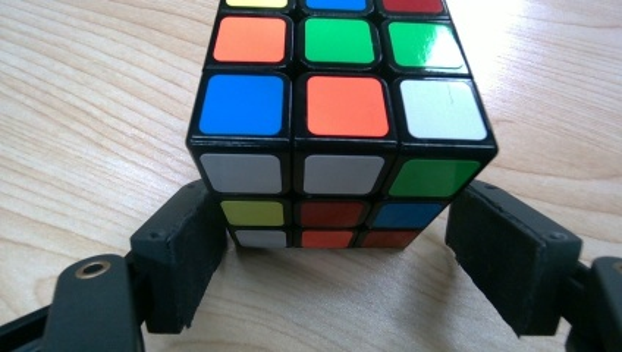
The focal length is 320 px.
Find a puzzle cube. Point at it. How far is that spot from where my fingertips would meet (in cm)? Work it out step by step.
Where the fingertips would meet: at (335, 200), depth ≈ 11.2 cm
Puzzle cube: at (338, 116), depth ≈ 5.3 cm
Forward = object depth − fingertip depth = 5.3 − 11.2 = -5.9 cm
Right of the fingertips ≈ -0.4 cm
Down from the fingertips ≈ -1.8 cm
Straight-line distance = √(forward² + right² + down²) = √((-5.9)² + (-0.4)² + (-1.8)²) = 6.2 cm
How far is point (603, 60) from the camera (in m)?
0.156
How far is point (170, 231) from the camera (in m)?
0.062
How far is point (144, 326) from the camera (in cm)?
8.1
